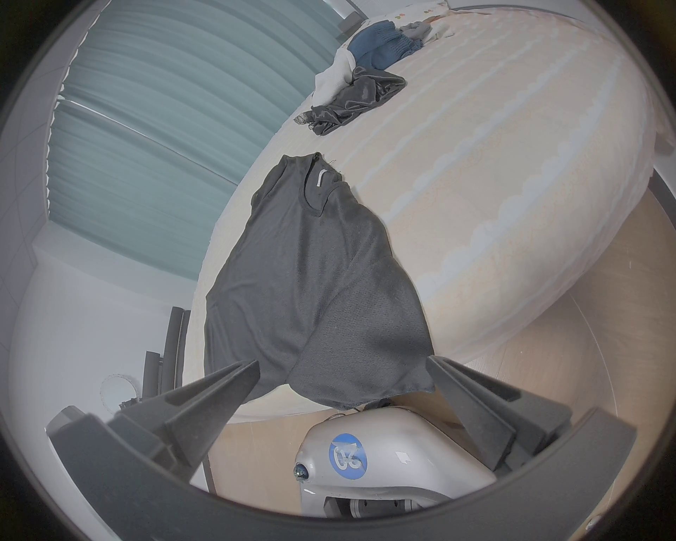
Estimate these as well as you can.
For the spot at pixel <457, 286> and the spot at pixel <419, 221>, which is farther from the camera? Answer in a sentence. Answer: My answer is the spot at pixel <419, 221>.
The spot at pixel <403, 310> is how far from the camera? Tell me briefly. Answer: About 12.9 centimeters from the camera.
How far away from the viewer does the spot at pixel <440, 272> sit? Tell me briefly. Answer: 12.2 centimeters, roughly.
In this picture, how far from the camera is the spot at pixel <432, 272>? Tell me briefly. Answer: Around 12.6 centimeters.
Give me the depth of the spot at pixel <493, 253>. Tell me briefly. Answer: Depth: 10.0 centimeters.
